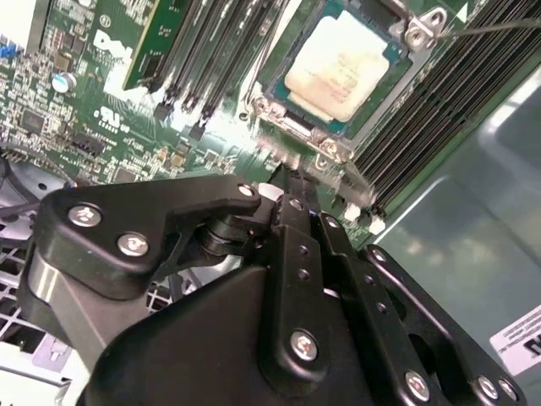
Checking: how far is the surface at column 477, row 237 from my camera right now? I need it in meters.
0.165 m
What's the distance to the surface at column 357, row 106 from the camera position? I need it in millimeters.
180 mm
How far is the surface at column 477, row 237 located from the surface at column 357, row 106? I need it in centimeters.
9.0 cm
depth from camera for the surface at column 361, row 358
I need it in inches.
3.0 in
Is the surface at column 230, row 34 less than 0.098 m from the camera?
no
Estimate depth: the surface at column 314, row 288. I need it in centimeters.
8.0 cm
